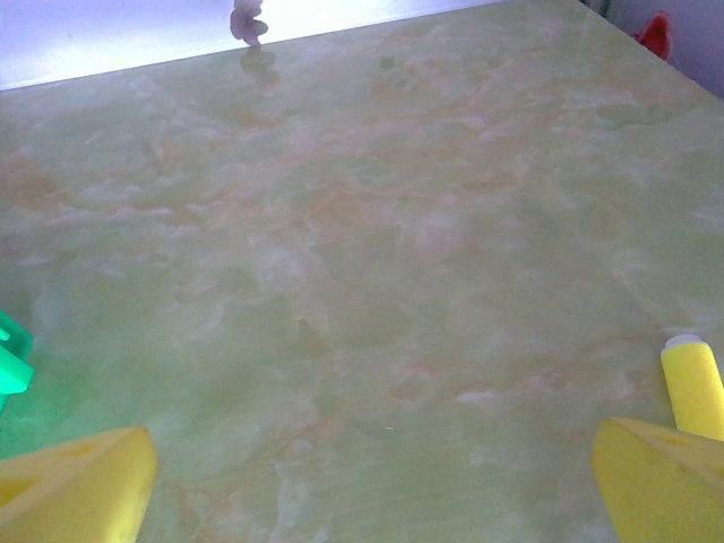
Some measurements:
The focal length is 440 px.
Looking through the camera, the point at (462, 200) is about 23.5 centimetres away.
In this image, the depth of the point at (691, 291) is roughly 18.4 centimetres.
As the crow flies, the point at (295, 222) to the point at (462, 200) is 9.0 centimetres.
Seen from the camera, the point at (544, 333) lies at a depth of 17.9 centimetres.
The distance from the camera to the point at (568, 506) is 13.8 centimetres.
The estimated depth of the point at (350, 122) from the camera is 29.5 centimetres.
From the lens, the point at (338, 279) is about 20.8 centimetres away.
